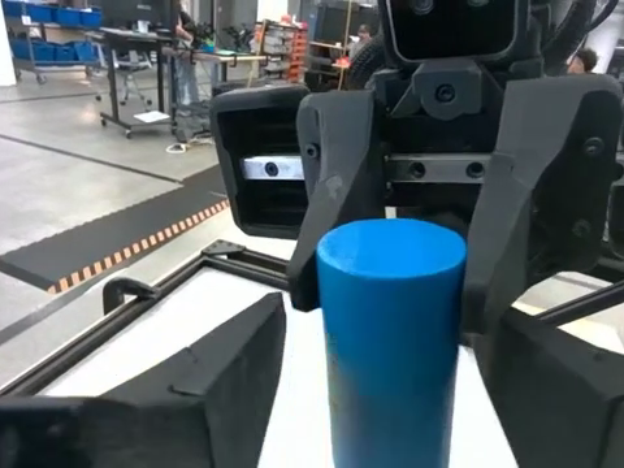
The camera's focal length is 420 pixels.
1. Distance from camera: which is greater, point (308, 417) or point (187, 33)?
Point (187, 33)
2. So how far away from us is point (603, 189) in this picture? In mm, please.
110 mm
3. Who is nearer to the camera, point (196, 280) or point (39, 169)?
Point (196, 280)
